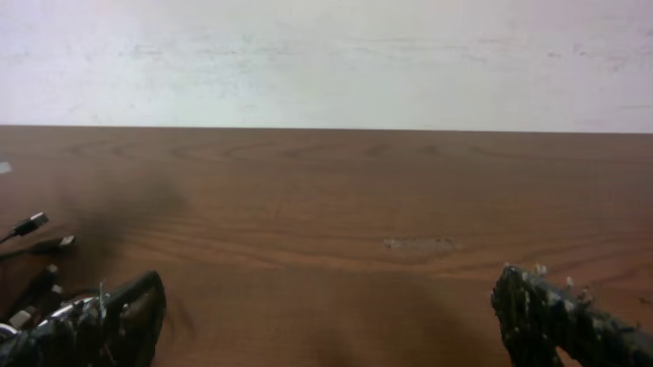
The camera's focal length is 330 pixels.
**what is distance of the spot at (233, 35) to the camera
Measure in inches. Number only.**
21.5

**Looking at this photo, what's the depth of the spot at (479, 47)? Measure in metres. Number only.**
0.515

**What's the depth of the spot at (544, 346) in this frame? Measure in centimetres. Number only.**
8.1

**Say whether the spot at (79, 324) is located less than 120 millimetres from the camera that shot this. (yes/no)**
yes

